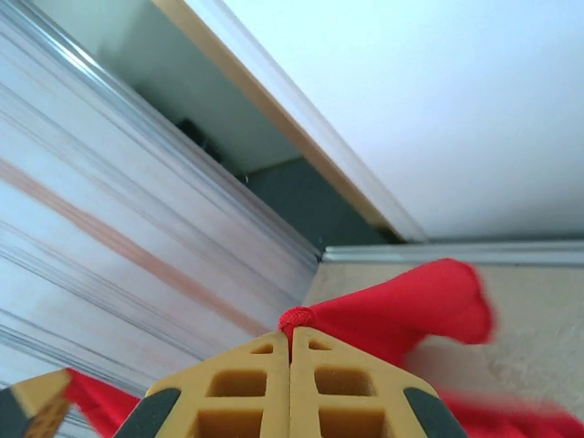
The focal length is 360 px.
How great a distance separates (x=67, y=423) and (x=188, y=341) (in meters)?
0.250

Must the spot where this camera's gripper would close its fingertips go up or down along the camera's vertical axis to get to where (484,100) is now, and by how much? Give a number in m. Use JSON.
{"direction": "up", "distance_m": 0.193}

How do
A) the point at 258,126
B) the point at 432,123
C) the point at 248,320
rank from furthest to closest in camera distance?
1. the point at 258,126
2. the point at 248,320
3. the point at 432,123

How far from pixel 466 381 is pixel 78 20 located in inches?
146.93

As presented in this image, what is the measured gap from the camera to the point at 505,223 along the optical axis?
679 millimetres

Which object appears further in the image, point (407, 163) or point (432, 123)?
point (407, 163)

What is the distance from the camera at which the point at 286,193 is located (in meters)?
3.192

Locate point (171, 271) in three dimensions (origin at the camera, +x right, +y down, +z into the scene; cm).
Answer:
(-25.7, 11.8, 77.7)

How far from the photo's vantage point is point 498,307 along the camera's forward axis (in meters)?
0.571

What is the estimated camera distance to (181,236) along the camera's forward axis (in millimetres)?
797

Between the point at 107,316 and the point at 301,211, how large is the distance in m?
2.177

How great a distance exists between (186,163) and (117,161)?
0.145 metres

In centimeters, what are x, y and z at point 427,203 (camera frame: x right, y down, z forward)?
(28.2, -2.8, 73.5)

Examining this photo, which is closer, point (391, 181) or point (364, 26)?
point (364, 26)

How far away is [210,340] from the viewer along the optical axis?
82.0 cm

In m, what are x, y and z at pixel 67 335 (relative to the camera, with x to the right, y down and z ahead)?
(-0.406, 0.216, 0.650)

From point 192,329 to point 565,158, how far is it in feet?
2.471

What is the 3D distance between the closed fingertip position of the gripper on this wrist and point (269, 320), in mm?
863

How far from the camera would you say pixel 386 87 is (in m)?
0.543

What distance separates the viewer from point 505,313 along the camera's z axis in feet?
1.827

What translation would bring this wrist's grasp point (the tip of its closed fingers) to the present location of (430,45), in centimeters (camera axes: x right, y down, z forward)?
(17.9, -25.4, 36.4)

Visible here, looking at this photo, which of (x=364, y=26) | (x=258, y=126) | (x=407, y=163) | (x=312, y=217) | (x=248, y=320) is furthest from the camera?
(x=258, y=126)

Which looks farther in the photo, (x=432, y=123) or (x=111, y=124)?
(x=111, y=124)

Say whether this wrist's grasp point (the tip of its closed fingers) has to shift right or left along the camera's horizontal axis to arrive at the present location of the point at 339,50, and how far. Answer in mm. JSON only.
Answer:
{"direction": "right", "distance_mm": 73}

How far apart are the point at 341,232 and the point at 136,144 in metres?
1.694

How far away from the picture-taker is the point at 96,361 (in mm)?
675

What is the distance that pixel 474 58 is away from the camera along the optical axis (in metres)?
0.447
